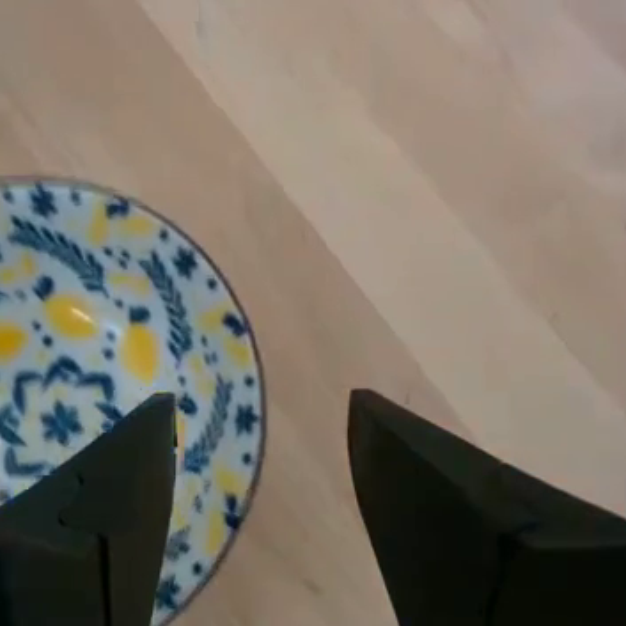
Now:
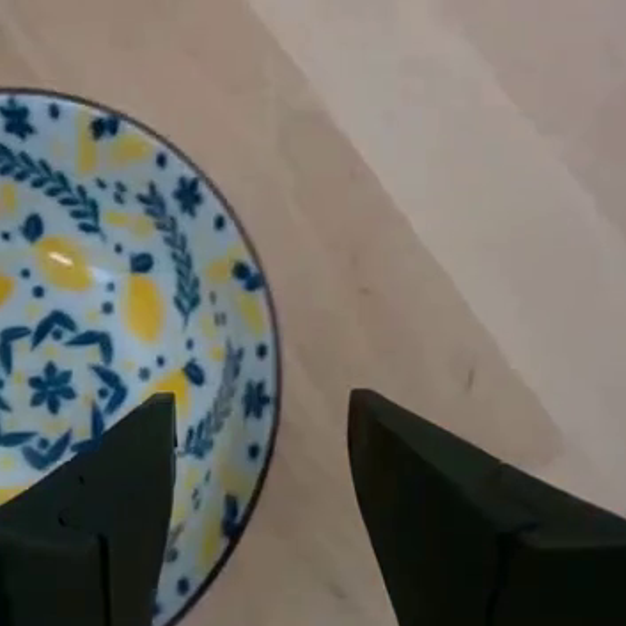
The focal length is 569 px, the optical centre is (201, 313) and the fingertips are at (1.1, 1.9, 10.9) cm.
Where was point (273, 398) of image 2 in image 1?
[260, 418]
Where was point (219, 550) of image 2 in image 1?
[225, 541]
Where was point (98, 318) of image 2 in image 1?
[100, 362]
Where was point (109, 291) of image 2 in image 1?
[109, 339]
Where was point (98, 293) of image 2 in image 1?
[100, 341]
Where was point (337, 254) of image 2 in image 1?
[298, 304]
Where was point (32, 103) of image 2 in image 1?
[57, 190]
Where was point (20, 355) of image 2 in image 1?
[32, 396]
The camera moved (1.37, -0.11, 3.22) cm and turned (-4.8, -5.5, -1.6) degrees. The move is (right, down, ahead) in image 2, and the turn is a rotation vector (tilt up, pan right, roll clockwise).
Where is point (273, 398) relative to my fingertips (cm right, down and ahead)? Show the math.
Match in image 1: (260, 418)
Lens distortion: small
Without the rotation = (260, 418) rotated by (4.8, 5.5, 1.6) degrees = (313, 373)
Shift in x = 313 - 273 = 40 px
Pixels from centre = 313 - 201 = 112 px
Depth = (focal length * move right - pixels from centre * move ahead) / shift = (569 * 1.37 - 112 * 3.22) / 40 = (779.53 - 360.64) / 40 = 418.89 / 40 = 10.5 cm
Right of the camera = (x - centre x) * depth / focal length = (273 - 201) * 10.5 / 569 = 1.3 cm
Down from the camera = (y - centre y) * depth / focal length = (398 - 313) * 10.5 / 569 = 1.6 cm
Offset = (right, down, depth) - fingertips = (1.3, 1.6, 10.5) - (1.1, 1.9, 10.9) = (0.2, -0.3, -0.4) cm
Between the fingers? yes
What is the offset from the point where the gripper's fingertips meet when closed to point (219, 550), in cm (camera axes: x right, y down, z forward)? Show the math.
Match in image 1: (225, 541)
Lens distortion: small
Without the rotation = (225, 541) rotated by (4.8, 5.5, 1.6) degrees = (273, 490)
Shift in y = 490 - 550 = -60 px
Pixels from centre = 490 - 313 = 177 px
Depth = (focal length * move down - pixels from centre * move ahead) / shift = (569 * (-0.11) - 177 * 3.22) / (-60) = (-62.59 - 569.94) / (-60) = -632.53 / (-60) = 10.5 cm
Right of the camera = (x - centre x) * depth / focal length = (219 - 201) * 10.5 / 569 = 0.3 cm
Down from the camera = (y - centre y) * depth / focal length = (550 - 313) * 10.5 / 569 = 4.4 cm
Offset = (right, down, depth) - fingertips = (0.3, 4.4, 10.5) - (1.1, 1.9, 10.9) = (-0.8, 2.5, -0.4) cm
Between the fingers? no
